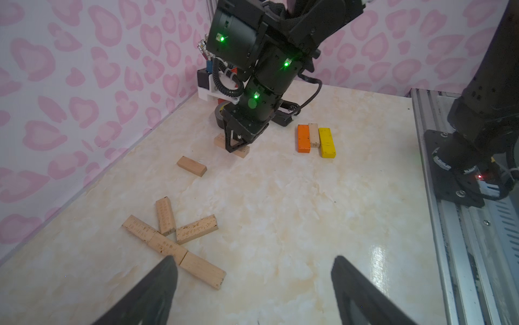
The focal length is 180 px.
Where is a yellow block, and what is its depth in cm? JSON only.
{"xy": [325, 133], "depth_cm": 47.2}
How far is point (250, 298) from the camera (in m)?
0.281
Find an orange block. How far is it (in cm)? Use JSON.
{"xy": [303, 131], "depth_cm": 48.1}
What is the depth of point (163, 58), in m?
0.565
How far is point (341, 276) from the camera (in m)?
0.084
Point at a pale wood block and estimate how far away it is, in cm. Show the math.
Pixel: (206, 225)
Opposite edges: (176, 237), (216, 222)
Size in the image = sqrt((216 - 176)^2 + (237 - 222)^2) = 43 px
Real size: about 7.5 cm
Distance from the camera = focal length * real size / size in the image = 180 * 7.5 / 43 = 31.4 cm
